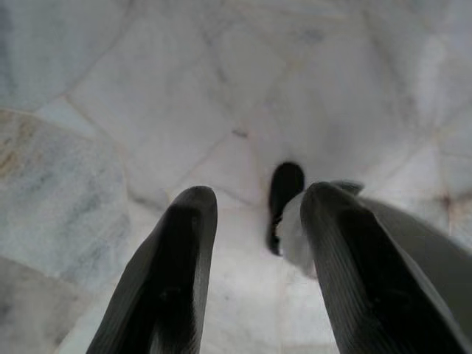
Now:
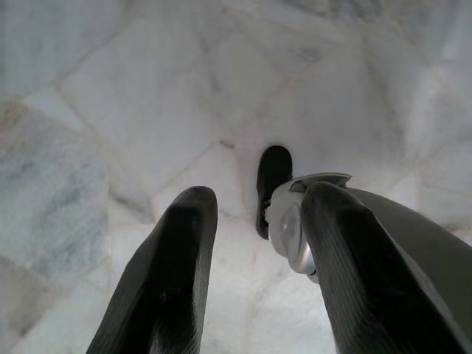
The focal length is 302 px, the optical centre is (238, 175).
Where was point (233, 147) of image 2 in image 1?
[246, 135]
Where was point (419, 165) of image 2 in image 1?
[434, 134]
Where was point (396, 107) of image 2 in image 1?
[404, 78]
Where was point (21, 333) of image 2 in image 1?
[56, 342]
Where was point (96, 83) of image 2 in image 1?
[105, 88]
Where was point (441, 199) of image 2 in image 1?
[461, 165]
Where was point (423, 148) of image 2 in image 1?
[437, 116]
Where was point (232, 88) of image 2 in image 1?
[239, 78]
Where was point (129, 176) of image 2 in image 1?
[146, 176]
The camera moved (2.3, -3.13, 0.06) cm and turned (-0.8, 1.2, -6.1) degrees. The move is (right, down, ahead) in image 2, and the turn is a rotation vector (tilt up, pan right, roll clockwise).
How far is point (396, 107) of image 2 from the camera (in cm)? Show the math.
In image 1: (404, 78)
Lens distortion: small
With the camera's turn undone = (404, 78) rotated by (0.8, -1.2, 6.1) degrees = (406, 92)
Shift in y = 92 − 107 = -15 px
Pixels from centre = 92 − 175 = -83 px
Depth = (focal length × move down − pixels from centre × move ahead) ÷ shift = (302 × (-3.13) − (-83) × 0.06) ÷ (-15) = (-945.26 − (-4.98)) ÷ (-15) = -940.28 ÷ (-15) = 62.7 cm
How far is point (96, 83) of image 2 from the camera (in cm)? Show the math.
In image 1: (105, 88)
Lens distortion: small
With the camera's turn undone = (105, 88) rotated by (0.8, -1.2, 6.1) degrees = (107, 68)
Shift in y = 68 − 83 = -15 px
Pixels from centre = 68 − 175 = -107 px
Depth = (focal length × move down − pixels from centre × move ahead) ÷ shift = (302 × (-3.13) − (-107) × 0.06) ÷ (-15) = (-945.26 − (-6.42)) ÷ (-15) = -938.84 ÷ (-15) = 62.6 cm
